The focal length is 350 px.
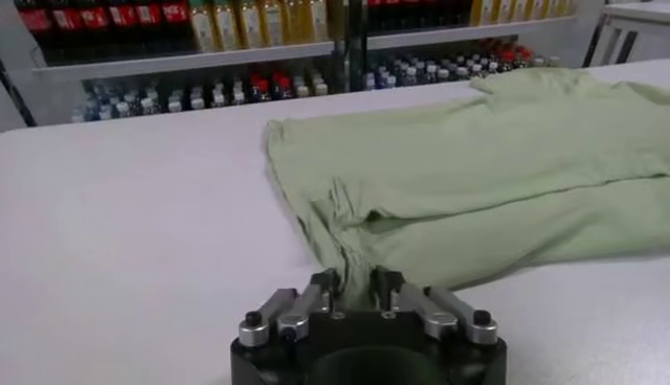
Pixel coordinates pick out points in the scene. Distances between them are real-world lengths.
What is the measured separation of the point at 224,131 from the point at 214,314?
27.8 centimetres

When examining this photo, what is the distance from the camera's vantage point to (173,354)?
7.90 inches

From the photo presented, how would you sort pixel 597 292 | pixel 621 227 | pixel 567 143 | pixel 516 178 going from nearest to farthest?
pixel 597 292 → pixel 621 227 → pixel 516 178 → pixel 567 143

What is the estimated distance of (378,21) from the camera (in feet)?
3.895

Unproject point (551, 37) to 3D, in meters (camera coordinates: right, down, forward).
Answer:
(0.935, -0.696, 1.480)

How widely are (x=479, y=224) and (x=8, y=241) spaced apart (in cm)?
38.9

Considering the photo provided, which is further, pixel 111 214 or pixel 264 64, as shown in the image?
pixel 264 64

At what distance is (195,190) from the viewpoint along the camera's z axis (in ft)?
1.102

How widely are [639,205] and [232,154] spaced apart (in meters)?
0.395

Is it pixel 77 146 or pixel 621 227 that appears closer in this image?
pixel 621 227

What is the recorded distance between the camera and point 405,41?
120.9 centimetres

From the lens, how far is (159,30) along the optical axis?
103.4 cm

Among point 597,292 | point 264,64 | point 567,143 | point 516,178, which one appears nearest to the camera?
point 597,292

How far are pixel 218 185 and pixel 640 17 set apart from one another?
1.466 m

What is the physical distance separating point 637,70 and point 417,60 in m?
0.892

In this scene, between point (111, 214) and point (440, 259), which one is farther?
point (111, 214)

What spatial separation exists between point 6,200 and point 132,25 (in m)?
0.890

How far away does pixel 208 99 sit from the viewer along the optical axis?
4.104 feet

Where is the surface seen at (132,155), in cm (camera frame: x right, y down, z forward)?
(-23.4, -4.9, 39.6)

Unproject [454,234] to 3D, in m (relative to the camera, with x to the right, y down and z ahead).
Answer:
(0.094, 0.029, 0.270)

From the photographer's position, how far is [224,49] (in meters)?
1.101

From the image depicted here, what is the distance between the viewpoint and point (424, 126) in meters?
0.428

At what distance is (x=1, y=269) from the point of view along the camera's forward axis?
259mm
